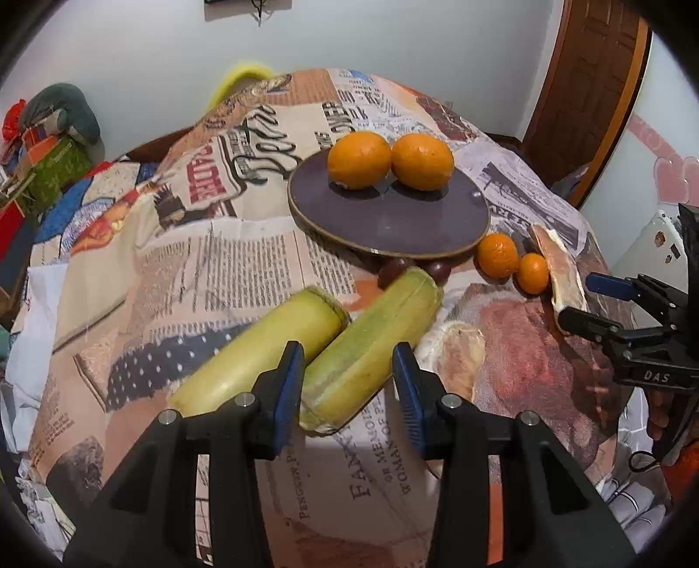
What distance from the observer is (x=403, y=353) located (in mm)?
108

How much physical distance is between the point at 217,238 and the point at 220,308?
6.5 cm

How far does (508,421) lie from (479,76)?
81.97 inches

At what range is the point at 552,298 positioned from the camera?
167 millimetres

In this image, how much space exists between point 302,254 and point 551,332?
0.666 ft

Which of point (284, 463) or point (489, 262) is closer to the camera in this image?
point (284, 463)

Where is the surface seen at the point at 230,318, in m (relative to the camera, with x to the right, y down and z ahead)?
(-0.076, 0.023, 0.158)

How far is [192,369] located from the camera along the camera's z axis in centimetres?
13.4

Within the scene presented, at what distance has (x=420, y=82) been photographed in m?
1.287

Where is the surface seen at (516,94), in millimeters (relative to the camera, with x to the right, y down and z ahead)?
(1319, -1494, 1432)

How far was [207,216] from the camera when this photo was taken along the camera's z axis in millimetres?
207

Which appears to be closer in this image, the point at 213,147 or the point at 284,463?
the point at 284,463

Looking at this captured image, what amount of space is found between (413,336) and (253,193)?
193 millimetres

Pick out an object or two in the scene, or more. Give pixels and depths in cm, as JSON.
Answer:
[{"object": "dark plate", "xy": [393, 223], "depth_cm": 23.1}]

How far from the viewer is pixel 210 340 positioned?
147 mm

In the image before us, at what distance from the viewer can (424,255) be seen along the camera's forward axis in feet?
0.608

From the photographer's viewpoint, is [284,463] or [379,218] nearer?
[284,463]

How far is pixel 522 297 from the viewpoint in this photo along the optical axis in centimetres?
18.8
